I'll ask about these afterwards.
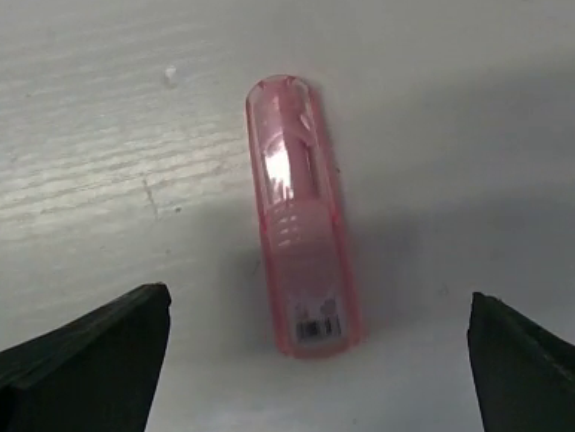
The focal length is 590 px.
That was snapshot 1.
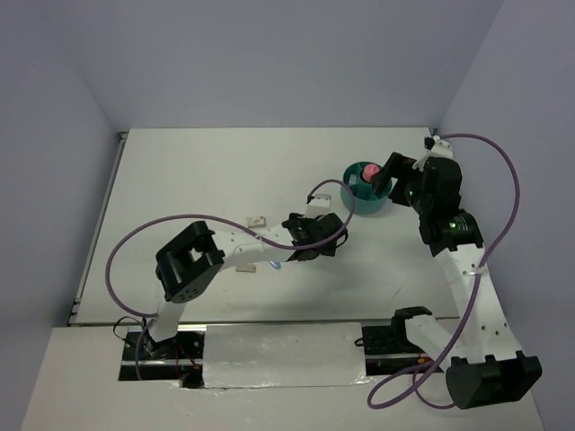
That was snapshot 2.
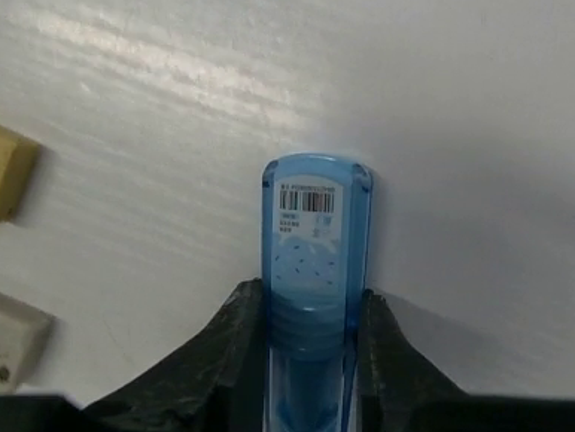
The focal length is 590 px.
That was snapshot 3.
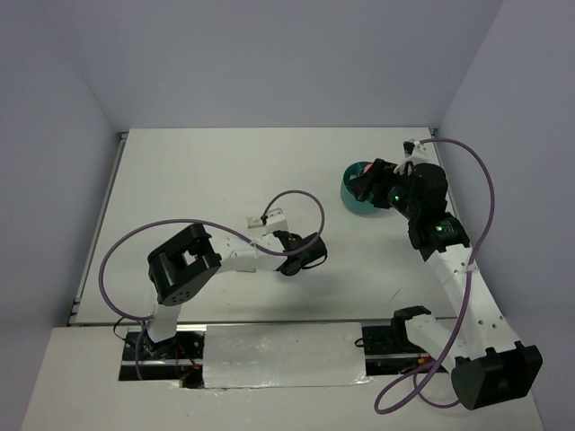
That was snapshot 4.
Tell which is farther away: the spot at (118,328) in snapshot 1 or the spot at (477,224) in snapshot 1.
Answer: The spot at (477,224) in snapshot 1
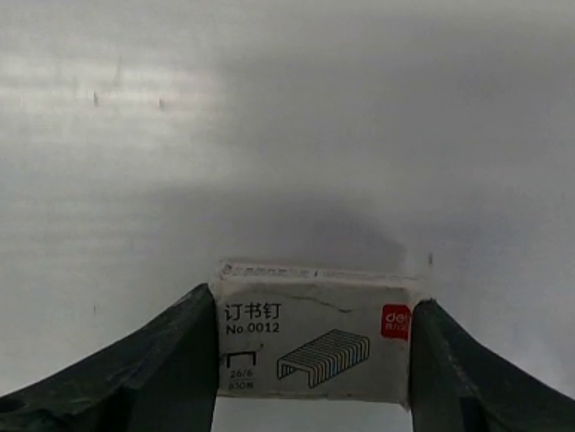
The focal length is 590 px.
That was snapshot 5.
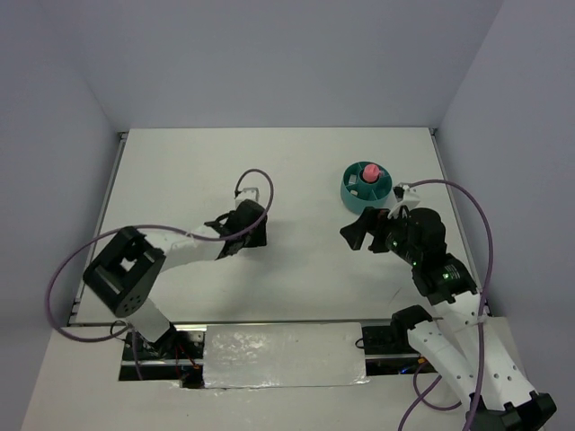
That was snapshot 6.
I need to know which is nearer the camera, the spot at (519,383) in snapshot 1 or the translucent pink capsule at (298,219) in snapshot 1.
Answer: The spot at (519,383) in snapshot 1
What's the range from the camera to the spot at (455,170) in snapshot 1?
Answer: About 7.1 in
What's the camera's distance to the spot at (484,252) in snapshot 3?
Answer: About 5.8 in
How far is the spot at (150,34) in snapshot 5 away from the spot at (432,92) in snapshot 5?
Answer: About 2.8 in
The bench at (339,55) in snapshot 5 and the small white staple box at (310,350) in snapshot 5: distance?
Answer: About 2.8 in
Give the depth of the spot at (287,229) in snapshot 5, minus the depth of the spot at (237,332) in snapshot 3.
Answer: 1.7 in
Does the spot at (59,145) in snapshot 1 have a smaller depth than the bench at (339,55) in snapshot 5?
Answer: No
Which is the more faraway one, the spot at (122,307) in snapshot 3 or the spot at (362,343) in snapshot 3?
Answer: The spot at (122,307) in snapshot 3
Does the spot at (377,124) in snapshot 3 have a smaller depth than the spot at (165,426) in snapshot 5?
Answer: No
